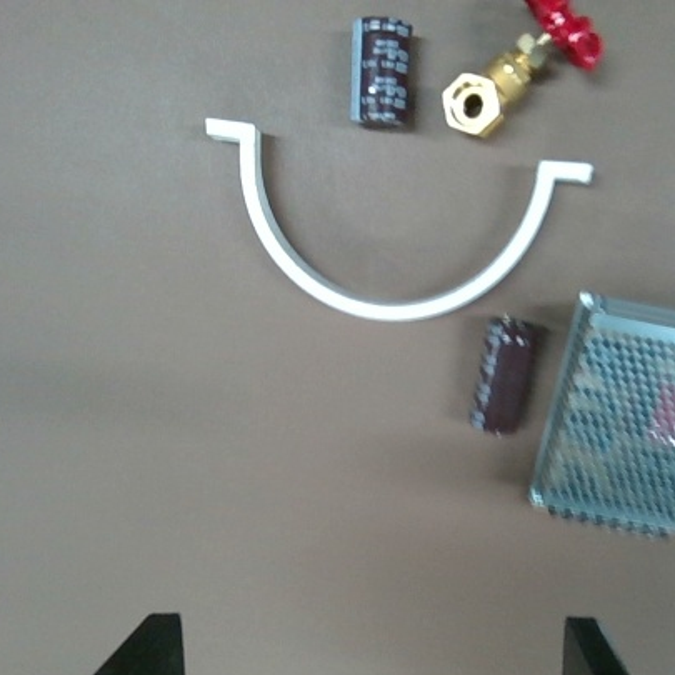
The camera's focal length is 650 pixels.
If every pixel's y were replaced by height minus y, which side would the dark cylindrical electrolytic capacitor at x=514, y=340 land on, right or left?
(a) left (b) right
(b) right
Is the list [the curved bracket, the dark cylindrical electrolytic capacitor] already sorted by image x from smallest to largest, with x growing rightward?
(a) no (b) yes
(b) yes
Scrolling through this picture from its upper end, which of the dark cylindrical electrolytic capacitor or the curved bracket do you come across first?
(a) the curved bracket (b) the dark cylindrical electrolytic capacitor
(a) the curved bracket
